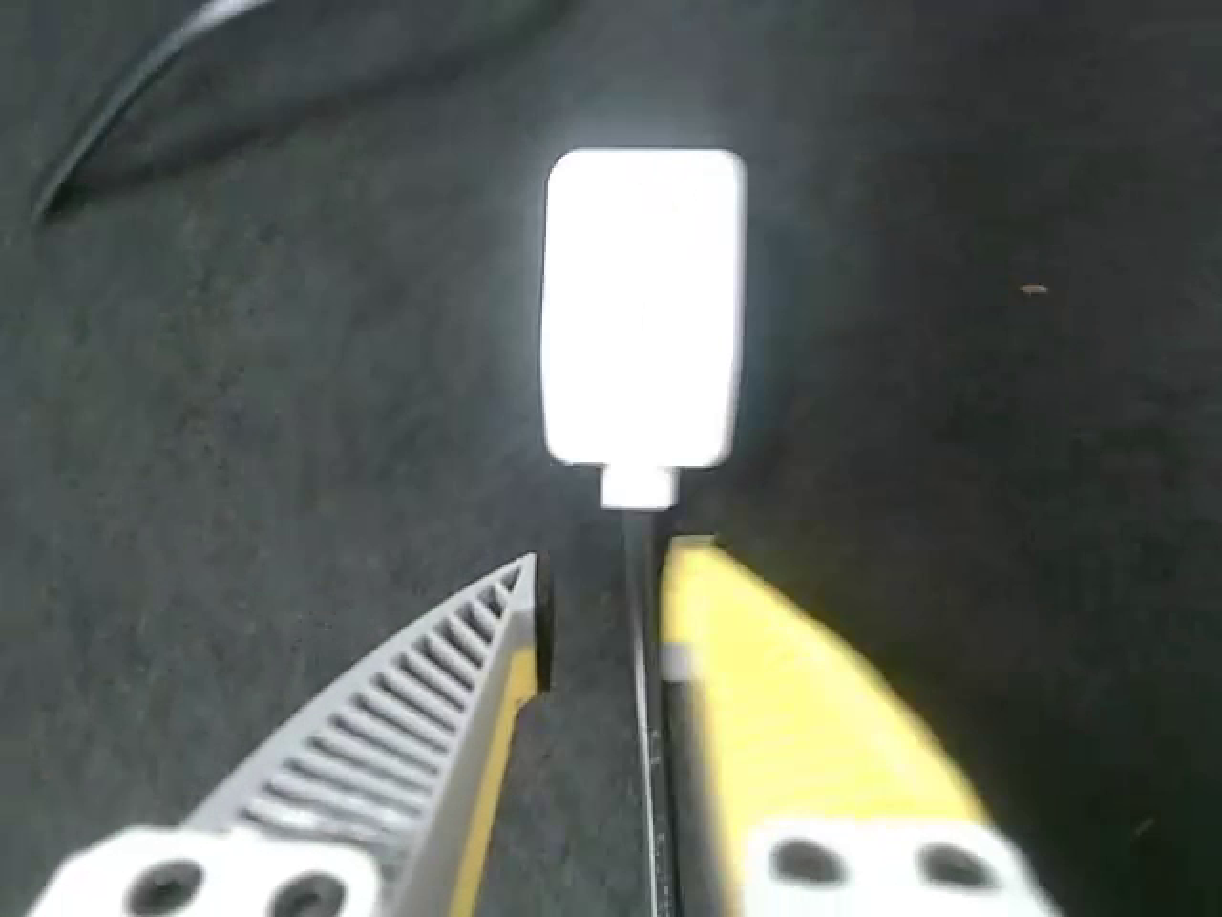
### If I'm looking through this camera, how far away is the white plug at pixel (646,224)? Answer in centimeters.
about 13.6 cm

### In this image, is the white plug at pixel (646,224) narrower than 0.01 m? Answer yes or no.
no

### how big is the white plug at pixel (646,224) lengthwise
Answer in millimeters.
about 57 mm

